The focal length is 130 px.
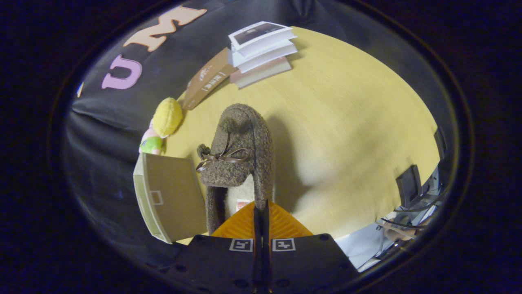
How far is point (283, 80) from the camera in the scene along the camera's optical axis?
0.982 ft

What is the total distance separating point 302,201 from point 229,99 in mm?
370

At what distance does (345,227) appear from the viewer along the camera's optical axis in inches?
7.26

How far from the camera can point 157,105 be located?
682 mm

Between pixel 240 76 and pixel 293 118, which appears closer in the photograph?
pixel 293 118

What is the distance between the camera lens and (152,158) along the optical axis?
27.0 centimetres

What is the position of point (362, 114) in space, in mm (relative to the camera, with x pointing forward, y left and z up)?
(208, -199, 89)

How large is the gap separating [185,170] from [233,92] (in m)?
0.31

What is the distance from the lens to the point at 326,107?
243 millimetres

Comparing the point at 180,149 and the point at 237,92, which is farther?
the point at 180,149

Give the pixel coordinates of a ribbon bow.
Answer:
[233, 160]

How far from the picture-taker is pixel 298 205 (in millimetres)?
233

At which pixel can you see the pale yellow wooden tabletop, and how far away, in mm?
[347, 123], 221 mm

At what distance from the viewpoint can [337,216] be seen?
198 millimetres

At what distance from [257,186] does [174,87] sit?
93.5cm

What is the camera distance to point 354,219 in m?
0.18

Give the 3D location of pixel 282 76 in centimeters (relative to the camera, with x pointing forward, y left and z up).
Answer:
(30.3, -4.8, 23.2)

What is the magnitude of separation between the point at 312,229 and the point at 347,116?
0.866 ft

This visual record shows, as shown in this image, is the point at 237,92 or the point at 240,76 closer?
the point at 240,76
